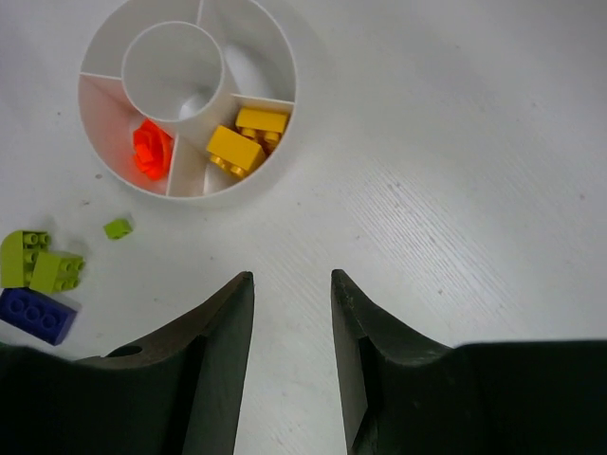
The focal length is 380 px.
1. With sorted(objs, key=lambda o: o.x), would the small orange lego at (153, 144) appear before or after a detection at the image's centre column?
before
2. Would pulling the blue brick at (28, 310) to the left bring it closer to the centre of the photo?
no
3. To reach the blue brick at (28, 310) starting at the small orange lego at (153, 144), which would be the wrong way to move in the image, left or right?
right
